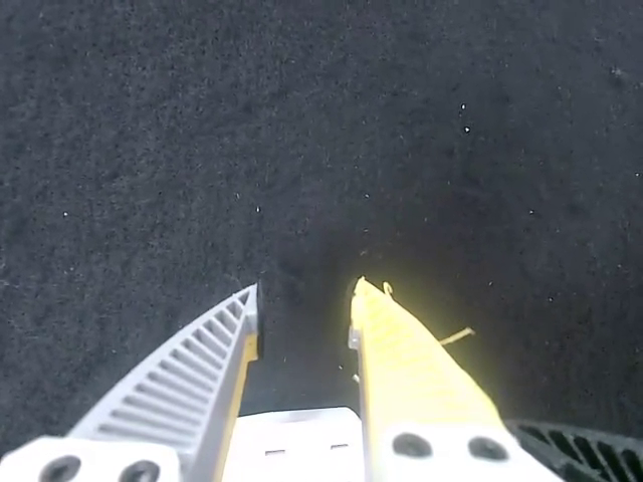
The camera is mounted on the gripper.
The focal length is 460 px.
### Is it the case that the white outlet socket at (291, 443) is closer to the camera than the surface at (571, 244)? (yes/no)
Yes

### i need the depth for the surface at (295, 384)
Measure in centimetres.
17.0

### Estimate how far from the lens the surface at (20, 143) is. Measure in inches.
6.6

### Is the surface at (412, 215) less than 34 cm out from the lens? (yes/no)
Yes

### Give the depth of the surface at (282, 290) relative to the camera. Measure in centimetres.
17.4

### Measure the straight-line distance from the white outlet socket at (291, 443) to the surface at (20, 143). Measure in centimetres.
14.4

